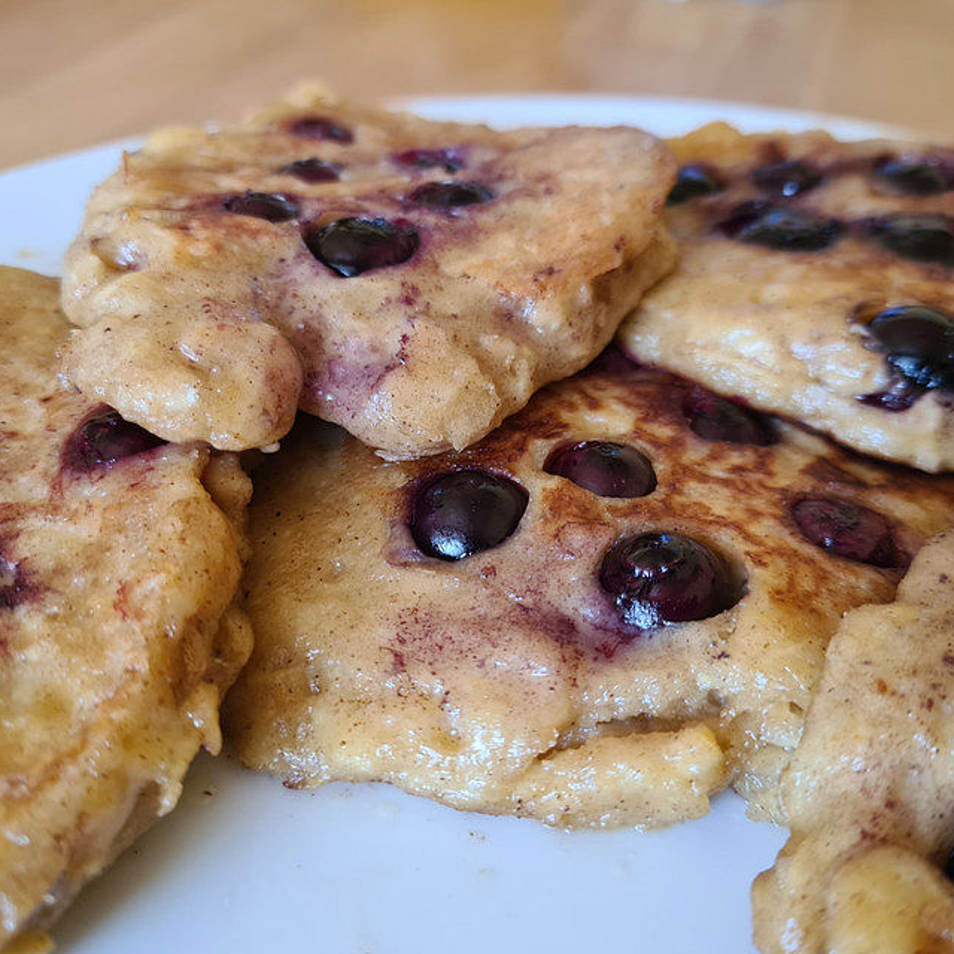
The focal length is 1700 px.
The burst blueberry at (465, 513) and the blueberry pancake at (570, 598) are 0.015 m apart.
The real-world length of the burst blueberry at (465, 513) comes to approximately 0.013 m.
The blueberry pancake at (570, 598) appears at a camera distance of 0.174 m.
